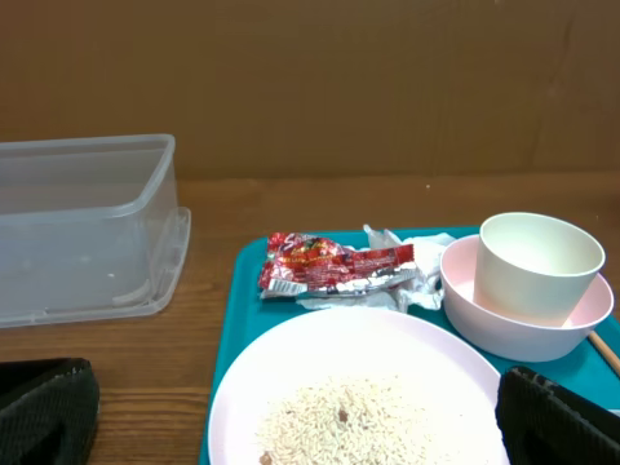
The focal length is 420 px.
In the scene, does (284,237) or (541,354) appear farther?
(284,237)

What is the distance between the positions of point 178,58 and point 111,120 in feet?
0.421

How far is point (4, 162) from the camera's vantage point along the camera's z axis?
17.23 inches

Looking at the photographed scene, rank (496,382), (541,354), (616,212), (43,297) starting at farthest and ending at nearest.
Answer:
(616,212) → (43,297) → (541,354) → (496,382)

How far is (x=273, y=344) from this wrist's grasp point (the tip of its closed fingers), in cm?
19.7

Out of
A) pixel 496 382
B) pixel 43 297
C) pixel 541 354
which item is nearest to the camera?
pixel 496 382

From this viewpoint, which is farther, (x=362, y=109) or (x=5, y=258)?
(x=362, y=109)

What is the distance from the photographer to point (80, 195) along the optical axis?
1.511 ft

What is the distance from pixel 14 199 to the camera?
45.8 centimetres

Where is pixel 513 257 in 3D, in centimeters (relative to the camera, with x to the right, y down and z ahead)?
(15.5, 1.9, 32.3)

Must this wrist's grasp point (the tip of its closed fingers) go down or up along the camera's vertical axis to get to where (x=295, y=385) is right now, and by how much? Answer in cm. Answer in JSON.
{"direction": "down", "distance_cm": 6.8}

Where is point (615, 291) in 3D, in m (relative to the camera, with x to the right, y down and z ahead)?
(0.276, 0.053, 0.383)

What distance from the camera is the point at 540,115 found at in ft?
1.898

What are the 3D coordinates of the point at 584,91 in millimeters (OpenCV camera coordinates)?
(366, -189, 564)

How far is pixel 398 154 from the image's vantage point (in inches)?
23.54

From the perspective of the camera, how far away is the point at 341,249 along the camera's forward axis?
1.198 feet

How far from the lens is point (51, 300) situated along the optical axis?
351mm

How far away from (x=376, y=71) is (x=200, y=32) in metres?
0.223

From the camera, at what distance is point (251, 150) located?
0.586 meters

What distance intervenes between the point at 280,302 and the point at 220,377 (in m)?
0.095

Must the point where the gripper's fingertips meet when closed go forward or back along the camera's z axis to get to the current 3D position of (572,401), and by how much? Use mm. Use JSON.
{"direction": "back", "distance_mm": 20}

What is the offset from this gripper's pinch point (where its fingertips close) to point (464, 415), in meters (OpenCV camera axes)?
(0.099, 0.080, 0.167)

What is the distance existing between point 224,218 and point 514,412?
44.8 centimetres

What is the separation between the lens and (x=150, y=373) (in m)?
0.305

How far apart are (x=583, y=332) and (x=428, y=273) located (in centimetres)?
11.3

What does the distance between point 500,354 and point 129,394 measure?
26.4cm
